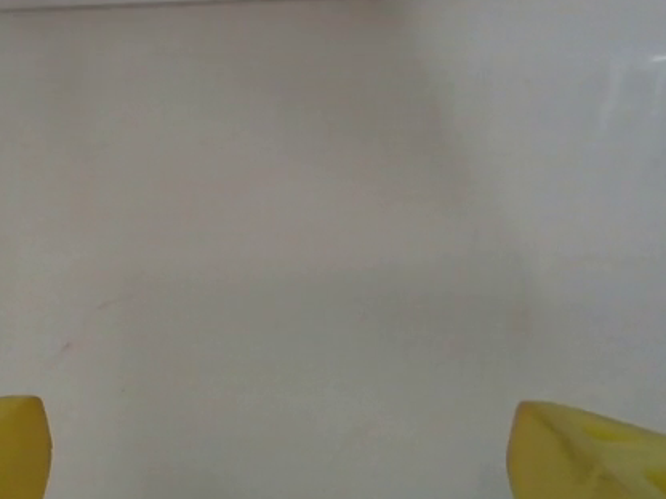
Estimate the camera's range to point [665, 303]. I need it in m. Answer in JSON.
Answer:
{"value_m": 0.131}
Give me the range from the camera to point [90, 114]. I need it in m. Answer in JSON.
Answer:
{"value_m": 0.169}
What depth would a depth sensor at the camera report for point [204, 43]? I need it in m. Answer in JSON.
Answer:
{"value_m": 0.175}
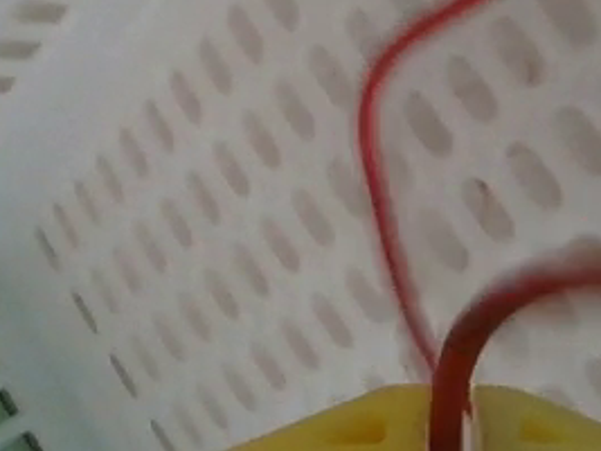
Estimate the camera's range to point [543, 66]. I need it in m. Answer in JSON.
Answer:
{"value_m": 0.115}
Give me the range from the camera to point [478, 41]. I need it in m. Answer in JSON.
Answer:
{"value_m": 0.119}
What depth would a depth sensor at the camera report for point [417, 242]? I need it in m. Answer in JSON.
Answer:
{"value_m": 0.136}
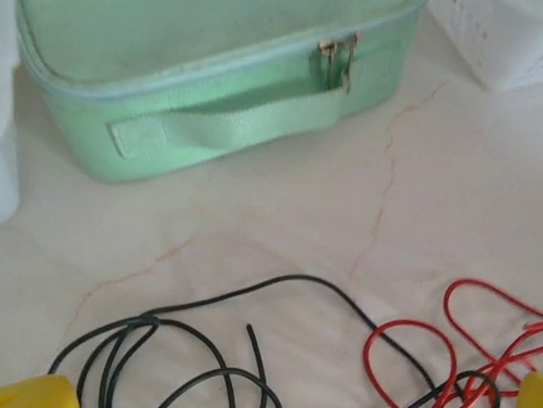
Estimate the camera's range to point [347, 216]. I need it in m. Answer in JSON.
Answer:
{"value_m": 0.322}
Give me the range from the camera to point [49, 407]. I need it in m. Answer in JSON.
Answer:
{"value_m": 0.086}
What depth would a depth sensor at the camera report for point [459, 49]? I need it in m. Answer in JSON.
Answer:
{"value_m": 0.388}
